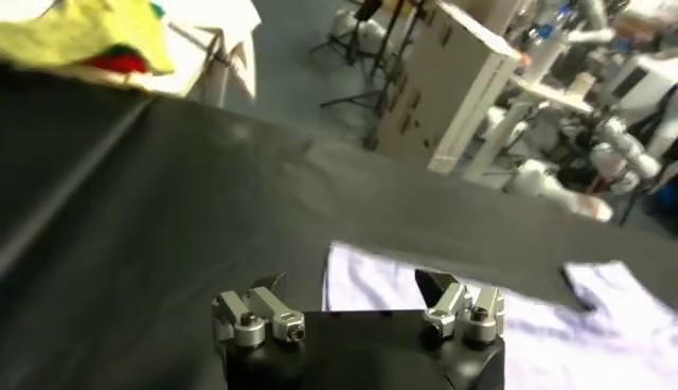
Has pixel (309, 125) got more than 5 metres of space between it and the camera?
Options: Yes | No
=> No
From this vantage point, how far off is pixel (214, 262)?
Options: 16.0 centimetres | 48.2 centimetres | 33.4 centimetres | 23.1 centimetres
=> 33.4 centimetres
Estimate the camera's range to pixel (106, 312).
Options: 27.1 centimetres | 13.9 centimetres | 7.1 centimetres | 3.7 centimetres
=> 27.1 centimetres
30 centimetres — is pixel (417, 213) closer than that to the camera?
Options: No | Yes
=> No
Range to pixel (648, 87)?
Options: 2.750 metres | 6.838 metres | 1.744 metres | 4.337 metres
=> 1.744 metres
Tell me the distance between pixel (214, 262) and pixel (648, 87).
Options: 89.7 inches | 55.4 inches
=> 89.7 inches
